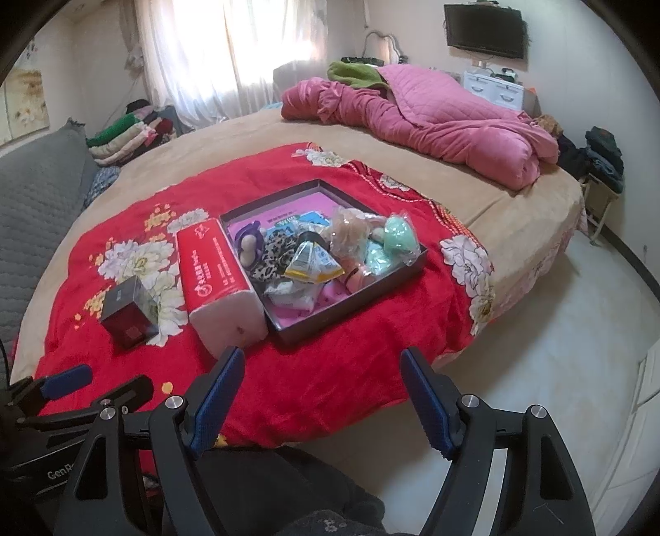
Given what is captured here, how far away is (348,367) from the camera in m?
0.267

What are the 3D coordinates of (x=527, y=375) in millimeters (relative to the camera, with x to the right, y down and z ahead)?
(689, 319, 620)

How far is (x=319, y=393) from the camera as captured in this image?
256 mm

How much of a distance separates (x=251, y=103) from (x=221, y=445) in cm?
305.6

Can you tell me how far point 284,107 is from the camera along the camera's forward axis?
1072 millimetres

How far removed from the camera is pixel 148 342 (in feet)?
1.009

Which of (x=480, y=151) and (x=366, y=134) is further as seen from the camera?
(x=366, y=134)

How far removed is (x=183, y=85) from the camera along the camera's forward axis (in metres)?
1.722

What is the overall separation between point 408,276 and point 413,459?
0.565 metres

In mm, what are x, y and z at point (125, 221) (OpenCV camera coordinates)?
(-578, -177, 557)

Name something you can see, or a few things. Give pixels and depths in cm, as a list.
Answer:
- shallow dark tray (373,285): 29.4 cm
- hard glossy dark box (130,318): 28.4 cm
- yellow-and-white sachet (309,264): 28.5 cm
- mint-green puff (398,233): 30.4 cm
- tan bed (516,215): 42.3 cm
- plush red blanket (309,371): 26.3 cm

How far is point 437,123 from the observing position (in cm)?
63.5

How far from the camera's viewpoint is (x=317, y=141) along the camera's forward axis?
32.23 inches

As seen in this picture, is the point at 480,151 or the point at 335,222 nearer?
the point at 335,222

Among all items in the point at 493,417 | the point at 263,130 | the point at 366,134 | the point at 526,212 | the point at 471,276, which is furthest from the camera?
the point at 263,130

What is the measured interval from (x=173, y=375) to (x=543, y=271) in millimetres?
844

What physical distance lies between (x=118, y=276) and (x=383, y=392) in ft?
1.832

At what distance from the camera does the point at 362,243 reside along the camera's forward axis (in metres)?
0.305
